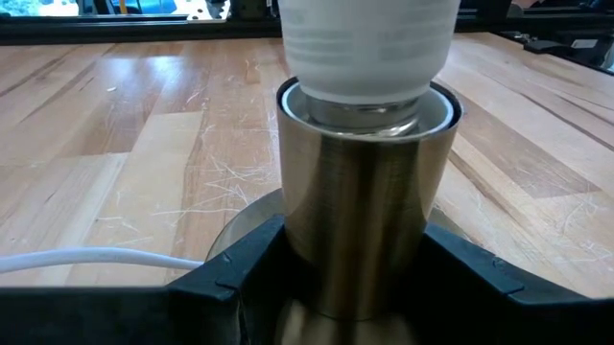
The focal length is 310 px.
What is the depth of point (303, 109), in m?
0.07
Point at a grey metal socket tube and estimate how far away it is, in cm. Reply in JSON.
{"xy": [361, 178], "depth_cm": 6.5}
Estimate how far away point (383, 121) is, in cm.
6.2
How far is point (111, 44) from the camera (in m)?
0.44
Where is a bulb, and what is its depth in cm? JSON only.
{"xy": [367, 46], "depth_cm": 5.3}
